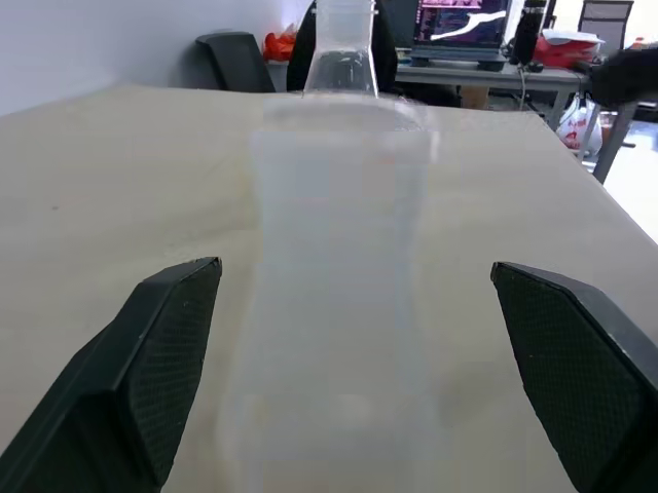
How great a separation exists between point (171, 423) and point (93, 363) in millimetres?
18

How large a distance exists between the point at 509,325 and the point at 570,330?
0.081 feet

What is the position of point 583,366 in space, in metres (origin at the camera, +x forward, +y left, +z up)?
(0.067, -0.043, -0.020)

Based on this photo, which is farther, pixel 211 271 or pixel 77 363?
pixel 211 271

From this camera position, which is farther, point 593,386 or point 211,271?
point 211,271

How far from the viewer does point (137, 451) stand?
0.198 ft

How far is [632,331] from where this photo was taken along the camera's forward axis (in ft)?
0.211

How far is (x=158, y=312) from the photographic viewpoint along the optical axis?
66 mm

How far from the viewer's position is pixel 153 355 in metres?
0.063

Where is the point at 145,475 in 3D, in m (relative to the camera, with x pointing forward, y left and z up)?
(0.063, 0.029, -0.036)

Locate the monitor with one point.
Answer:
(460, 21)

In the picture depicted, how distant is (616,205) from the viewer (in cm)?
40.8

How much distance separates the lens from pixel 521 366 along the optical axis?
8.8 centimetres

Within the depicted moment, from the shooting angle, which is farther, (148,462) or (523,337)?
(523,337)

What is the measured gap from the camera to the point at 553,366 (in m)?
0.076

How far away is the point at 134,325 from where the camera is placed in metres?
0.063

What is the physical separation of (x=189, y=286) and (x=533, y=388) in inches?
2.86
